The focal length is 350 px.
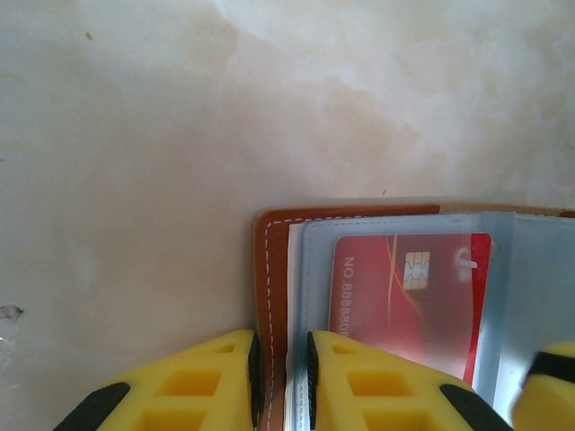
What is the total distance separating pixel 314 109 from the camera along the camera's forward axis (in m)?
0.088

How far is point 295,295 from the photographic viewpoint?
0.298 feet

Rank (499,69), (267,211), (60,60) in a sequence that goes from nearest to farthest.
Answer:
1. (60,60)
2. (267,211)
3. (499,69)

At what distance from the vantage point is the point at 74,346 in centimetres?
7.8

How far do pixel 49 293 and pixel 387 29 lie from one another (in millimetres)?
102

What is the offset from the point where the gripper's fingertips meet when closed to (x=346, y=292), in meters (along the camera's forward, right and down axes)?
(0.000, 0.016, -0.015)

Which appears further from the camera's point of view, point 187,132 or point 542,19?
point 542,19

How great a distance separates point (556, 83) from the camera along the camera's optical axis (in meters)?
0.117

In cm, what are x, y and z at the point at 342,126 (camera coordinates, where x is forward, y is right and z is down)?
(9.1, 1.6, -2.4)

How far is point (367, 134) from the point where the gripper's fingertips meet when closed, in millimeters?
61

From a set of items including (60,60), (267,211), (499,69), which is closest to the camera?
(60,60)

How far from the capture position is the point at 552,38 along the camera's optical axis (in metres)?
0.112

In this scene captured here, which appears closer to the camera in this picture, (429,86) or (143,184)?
(143,184)

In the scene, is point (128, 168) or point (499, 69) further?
point (499, 69)

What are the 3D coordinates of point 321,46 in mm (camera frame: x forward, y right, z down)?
(85, 10, -42)

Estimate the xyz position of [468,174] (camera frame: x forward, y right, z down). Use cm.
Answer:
(11.1, 5.9, -1.4)

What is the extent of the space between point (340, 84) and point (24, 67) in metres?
0.067

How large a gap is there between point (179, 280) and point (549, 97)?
13.1 centimetres

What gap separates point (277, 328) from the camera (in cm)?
9.0

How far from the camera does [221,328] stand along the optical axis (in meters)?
0.090

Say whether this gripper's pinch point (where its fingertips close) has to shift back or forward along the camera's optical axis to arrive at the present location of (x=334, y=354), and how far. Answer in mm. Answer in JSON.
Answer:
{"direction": "back", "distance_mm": 18}

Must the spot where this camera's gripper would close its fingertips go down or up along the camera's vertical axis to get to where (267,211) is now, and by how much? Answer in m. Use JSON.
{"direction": "up", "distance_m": 0.036}

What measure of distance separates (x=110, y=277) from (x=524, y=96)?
13.2 cm

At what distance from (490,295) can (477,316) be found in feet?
0.036

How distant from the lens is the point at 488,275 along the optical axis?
0.116m

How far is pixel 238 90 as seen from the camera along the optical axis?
8.0 centimetres
